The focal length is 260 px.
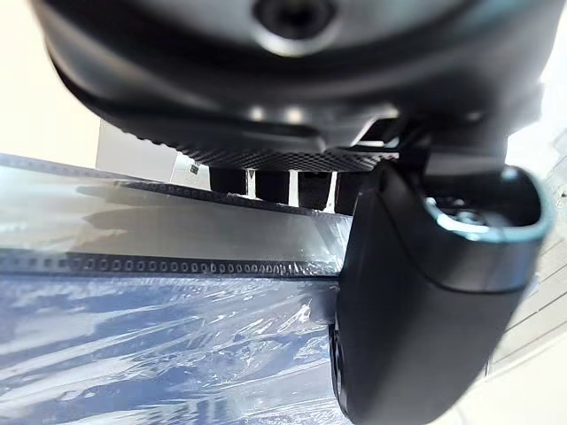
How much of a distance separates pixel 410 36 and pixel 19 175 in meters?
0.102

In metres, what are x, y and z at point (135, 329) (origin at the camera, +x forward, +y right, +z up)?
(0.072, -0.043, -0.028)

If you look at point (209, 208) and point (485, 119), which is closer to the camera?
point (485, 119)

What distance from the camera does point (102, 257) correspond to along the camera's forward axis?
0.207ft

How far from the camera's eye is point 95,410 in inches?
3.48

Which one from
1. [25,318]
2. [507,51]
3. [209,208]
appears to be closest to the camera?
[507,51]

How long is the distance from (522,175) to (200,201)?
0.086m

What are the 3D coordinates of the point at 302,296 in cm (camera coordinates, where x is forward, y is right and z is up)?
(8.0, 0.2, -2.1)

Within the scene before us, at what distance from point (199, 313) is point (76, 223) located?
4.0 centimetres

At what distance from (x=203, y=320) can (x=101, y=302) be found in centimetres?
2.5

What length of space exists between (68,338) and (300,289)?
62 mm

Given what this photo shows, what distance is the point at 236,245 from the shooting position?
0.080 meters

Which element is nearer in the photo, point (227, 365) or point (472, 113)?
point (472, 113)

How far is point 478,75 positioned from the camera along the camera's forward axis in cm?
4.0

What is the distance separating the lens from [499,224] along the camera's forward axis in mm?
45

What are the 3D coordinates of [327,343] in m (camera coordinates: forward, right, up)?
(0.097, 0.012, -0.043)

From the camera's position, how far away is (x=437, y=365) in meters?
0.054

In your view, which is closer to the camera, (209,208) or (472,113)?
(472,113)

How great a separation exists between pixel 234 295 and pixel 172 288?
0.052 feet

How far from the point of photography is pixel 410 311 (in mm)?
49

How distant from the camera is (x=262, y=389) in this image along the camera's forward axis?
10.8 cm

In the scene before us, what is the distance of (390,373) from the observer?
0.190ft

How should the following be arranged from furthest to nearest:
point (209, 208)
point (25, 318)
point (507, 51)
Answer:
point (209, 208)
point (25, 318)
point (507, 51)
